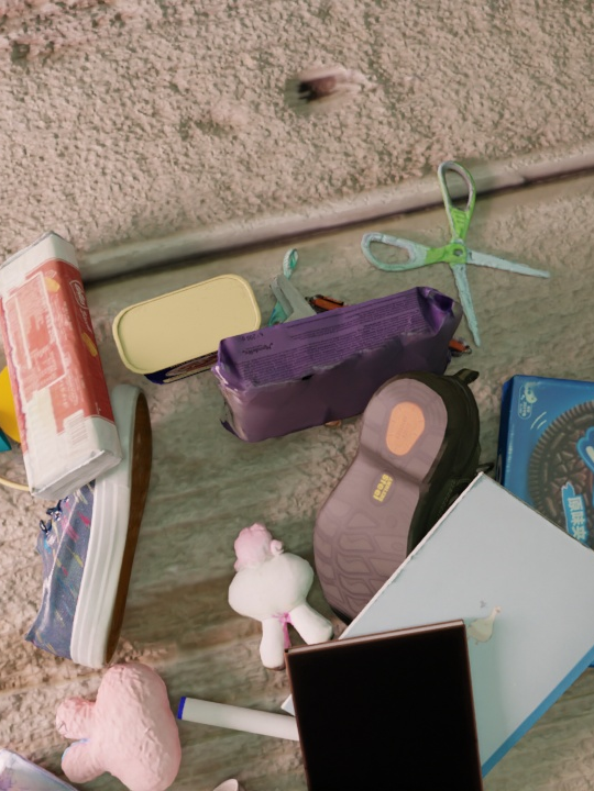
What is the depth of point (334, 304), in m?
0.88
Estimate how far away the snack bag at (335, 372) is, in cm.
82.3
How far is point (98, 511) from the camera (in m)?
0.80
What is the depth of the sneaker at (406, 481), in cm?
84.3
